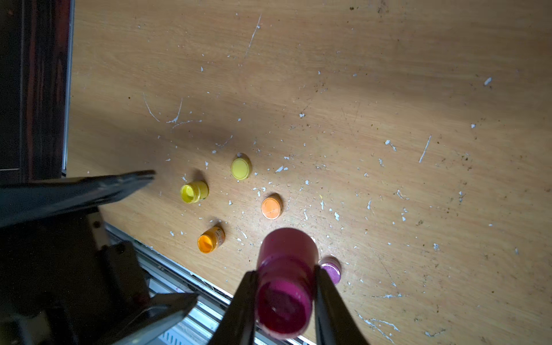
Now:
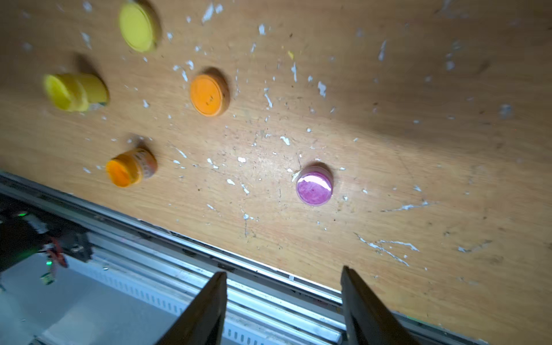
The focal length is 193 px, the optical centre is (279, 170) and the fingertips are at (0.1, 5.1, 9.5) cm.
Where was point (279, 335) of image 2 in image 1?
out of view
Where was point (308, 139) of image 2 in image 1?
[327, 241]
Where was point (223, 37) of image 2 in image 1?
[285, 181]
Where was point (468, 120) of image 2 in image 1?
[417, 248]
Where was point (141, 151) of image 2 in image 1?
[218, 229]
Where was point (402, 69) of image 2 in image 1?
[379, 215]
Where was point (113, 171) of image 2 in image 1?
[200, 241]
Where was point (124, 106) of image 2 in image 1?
[216, 201]
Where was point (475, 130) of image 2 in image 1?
[422, 254]
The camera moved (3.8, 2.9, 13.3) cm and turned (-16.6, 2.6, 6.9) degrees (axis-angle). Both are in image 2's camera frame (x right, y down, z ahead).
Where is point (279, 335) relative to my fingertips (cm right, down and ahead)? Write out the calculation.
In image 1: out of view, so can't triangulate
Estimated depth ≈ 27.4 cm
Right of the camera ≈ 0.0 cm
Down from the camera ≈ 21.8 cm
From the fingertips = (right, down, depth) - fingertips = (0.0, 21.8, 27.4) - (0.1, 5.1, 9.5) = (-0.1, 16.7, 17.9) cm
Would the fingertips close on that exact spot? no
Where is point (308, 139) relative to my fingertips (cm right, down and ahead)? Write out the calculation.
In image 1: (327, 241)
Lens distortion: small, but non-square pixels can throw off triangulation
Estimated depth ≈ 16.7 cm
Right of the camera ≈ 2.5 cm
Down from the camera ≈ -2.5 cm
From the fingertips = (right, down, depth) - fingertips = (2.5, -2.5, 16.7) - (0.1, 5.1, 9.5) = (2.4, -7.6, 7.2) cm
Would the fingertips close on that exact spot? no
